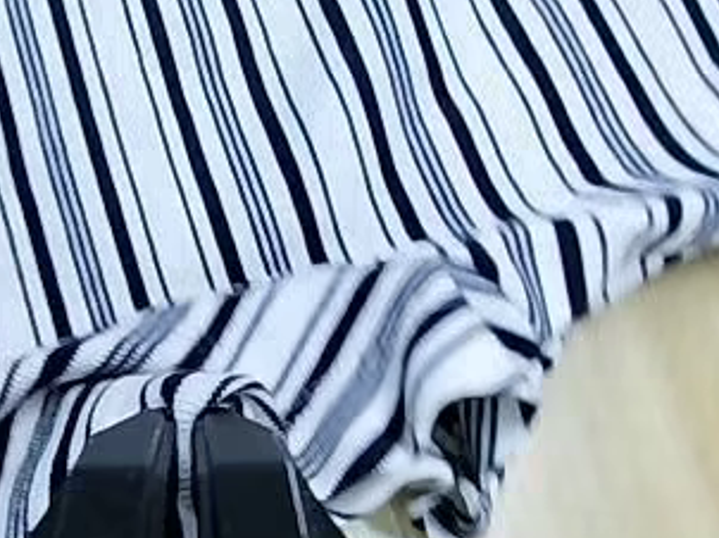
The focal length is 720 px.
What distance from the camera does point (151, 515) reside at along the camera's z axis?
65 millimetres

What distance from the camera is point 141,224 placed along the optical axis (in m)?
0.144

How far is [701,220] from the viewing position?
0.513ft

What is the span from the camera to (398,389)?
127 millimetres

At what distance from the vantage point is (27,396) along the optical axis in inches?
4.75

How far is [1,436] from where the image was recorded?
117mm

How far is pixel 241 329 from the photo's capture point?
0.133 m

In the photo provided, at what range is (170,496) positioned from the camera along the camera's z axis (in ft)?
0.232

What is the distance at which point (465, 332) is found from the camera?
12.9 cm
